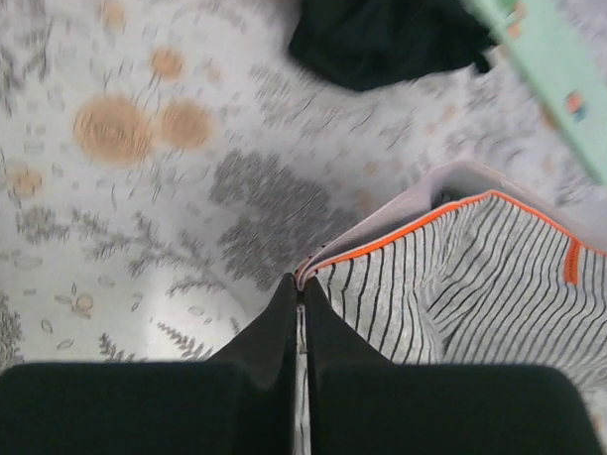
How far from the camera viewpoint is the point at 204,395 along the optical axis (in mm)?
33

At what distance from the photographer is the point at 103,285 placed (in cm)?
22.1

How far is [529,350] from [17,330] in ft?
0.91

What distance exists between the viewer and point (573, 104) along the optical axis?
539 mm

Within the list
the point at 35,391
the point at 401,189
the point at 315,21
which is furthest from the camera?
the point at 401,189

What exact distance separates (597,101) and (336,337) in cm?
65.6

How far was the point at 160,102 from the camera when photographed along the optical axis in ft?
0.82

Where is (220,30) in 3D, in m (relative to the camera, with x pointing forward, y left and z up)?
(0.280, 0.054, 0.129)

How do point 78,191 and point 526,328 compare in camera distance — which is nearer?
point 78,191

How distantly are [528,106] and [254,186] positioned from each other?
378 mm

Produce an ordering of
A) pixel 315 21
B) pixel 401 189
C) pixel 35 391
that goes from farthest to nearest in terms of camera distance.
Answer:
pixel 401 189 → pixel 315 21 → pixel 35 391

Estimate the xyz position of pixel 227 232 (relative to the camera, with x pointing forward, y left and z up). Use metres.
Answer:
(0.263, 0.047, -0.003)

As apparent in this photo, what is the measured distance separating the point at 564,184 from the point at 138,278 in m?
0.50

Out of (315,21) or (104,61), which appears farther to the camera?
(315,21)

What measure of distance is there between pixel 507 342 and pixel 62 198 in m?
0.26

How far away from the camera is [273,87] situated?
296mm

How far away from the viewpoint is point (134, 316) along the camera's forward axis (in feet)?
0.74

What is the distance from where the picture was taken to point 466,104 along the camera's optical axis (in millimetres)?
421

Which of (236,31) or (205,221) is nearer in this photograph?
(205,221)

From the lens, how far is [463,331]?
0.801 feet

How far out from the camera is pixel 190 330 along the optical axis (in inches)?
9.54

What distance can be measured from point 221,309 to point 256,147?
0.352 ft

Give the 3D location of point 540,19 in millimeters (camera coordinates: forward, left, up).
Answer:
(518, -292, 257)
